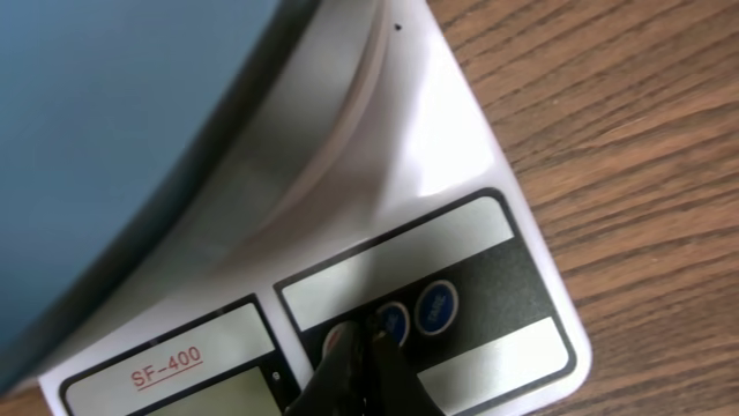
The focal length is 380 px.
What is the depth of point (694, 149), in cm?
11.5
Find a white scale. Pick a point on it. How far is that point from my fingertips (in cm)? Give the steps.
Where the fingertips would meet: pixel (366, 341), depth ≈ 9.5 cm
White scale: pixel (404, 220), depth ≈ 10.2 cm
Forward = object depth - fingertip depth = 10.2 - 9.5 = 0.7 cm
Right of the fingertips ≈ 1.0 cm
Down from the fingertips ≈ -3.1 cm
Total distance = √(forward² + right² + down²) = √(0.7² + 1.0² + (-3.1)²) = 3.3 cm
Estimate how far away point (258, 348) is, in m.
0.106
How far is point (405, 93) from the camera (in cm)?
10.4
